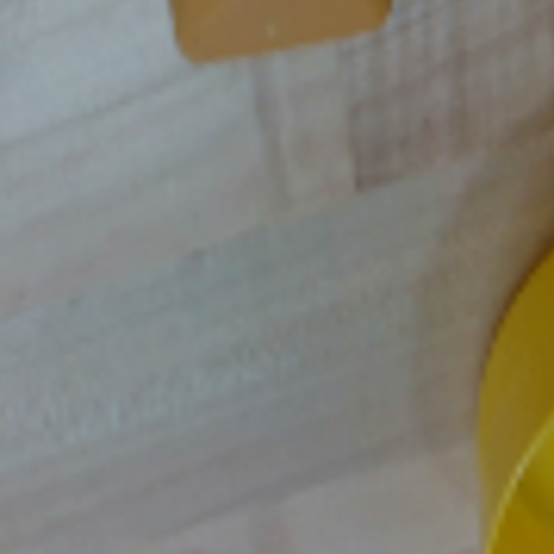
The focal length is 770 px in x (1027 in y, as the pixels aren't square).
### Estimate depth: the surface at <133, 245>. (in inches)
About 7.5 inches from the camera.

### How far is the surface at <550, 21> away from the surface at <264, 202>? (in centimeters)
Roughly 7.1 centimeters.

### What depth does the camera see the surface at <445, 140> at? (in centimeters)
Estimated at 18.1 centimeters.

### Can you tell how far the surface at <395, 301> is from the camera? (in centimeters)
Somewhere near 19.9 centimeters.

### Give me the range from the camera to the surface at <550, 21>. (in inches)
I'd estimate 6.7 inches.

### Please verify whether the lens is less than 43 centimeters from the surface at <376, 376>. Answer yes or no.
Yes

